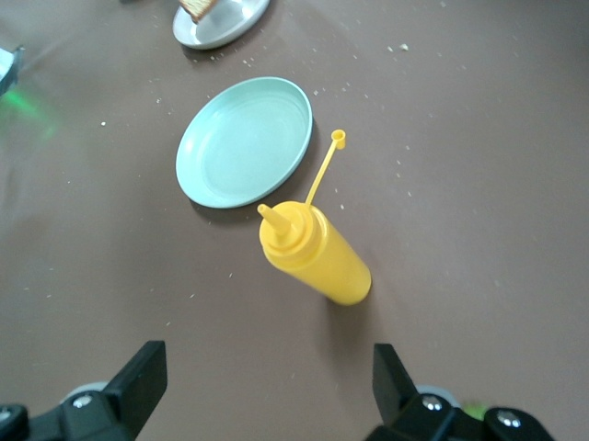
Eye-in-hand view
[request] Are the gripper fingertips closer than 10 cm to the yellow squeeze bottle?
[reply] yes
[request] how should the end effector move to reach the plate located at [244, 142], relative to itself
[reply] 5.6 cm left, 12.9 cm up, 33.1 cm forward
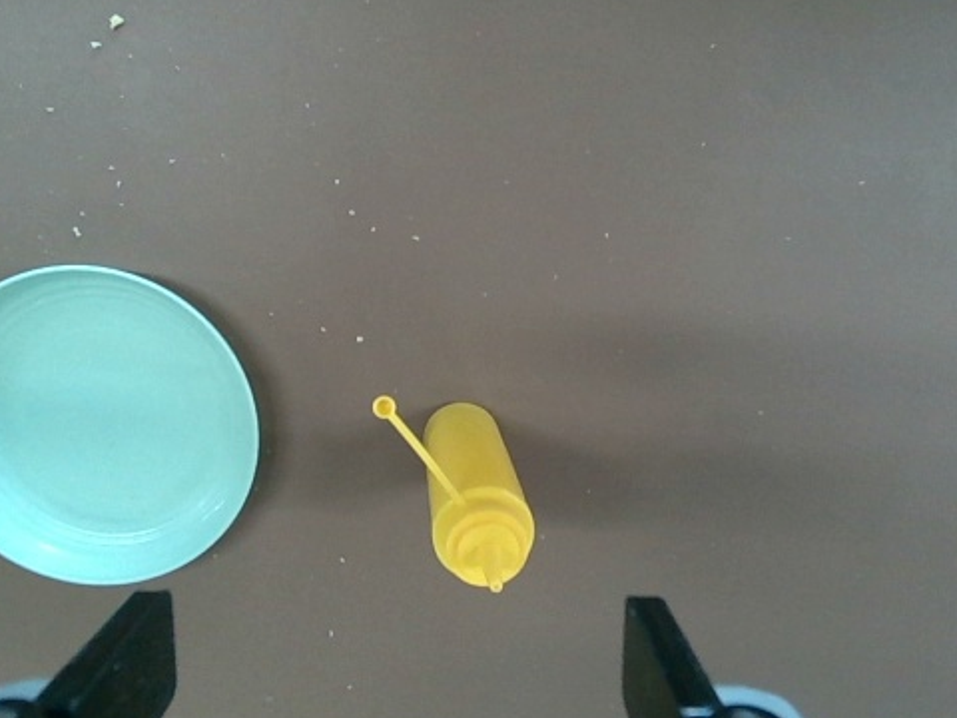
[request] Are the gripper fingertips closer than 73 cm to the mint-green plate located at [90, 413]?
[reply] yes
